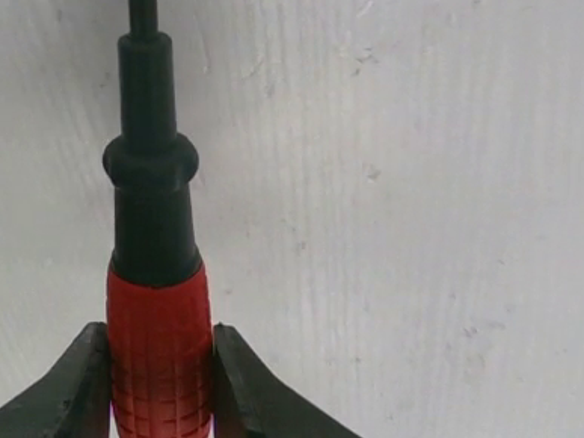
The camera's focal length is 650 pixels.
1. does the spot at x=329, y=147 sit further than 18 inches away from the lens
No
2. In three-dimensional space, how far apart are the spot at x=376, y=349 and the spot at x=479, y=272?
Approximately 1.7 inches.
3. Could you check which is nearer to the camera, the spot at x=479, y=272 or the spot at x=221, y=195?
That would be the spot at x=221, y=195.
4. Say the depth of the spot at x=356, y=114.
The spot at x=356, y=114 sits about 7.5 inches away.
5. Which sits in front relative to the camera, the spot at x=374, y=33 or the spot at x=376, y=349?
It's the spot at x=374, y=33.
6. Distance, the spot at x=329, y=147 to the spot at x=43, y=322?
They're about 4.4 inches apart.
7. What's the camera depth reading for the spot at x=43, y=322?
I'd estimate 8.3 inches.
